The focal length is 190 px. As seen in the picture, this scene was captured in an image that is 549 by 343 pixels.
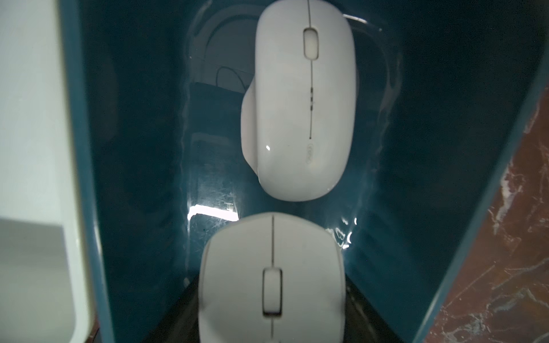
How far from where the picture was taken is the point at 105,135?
0.074 meters

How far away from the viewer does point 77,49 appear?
0.061 metres

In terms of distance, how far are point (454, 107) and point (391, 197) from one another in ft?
0.192

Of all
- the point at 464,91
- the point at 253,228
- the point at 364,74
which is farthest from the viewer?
the point at 364,74

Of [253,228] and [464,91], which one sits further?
[464,91]

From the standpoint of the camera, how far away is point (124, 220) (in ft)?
0.300

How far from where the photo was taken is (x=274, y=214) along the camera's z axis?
0.072 meters

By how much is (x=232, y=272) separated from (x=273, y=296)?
17 mm

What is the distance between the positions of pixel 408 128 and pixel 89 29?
0.516 feet

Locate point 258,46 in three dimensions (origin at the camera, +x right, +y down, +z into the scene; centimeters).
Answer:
(-0.6, -6.0, 10.1)

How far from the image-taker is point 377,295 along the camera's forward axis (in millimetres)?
133

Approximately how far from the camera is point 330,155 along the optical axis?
0.385 feet

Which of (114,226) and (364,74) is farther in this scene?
(364,74)

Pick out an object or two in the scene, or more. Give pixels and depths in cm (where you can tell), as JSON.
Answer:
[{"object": "blue box", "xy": [133, 118]}, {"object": "held white mouse", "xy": [271, 267], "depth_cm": 7.0}]

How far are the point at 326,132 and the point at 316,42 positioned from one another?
45mm

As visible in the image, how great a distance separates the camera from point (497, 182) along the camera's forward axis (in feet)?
0.267

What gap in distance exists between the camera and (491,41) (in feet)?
0.261

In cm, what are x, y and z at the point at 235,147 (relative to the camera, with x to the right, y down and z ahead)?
(-2.4, -1.4, 13.3)
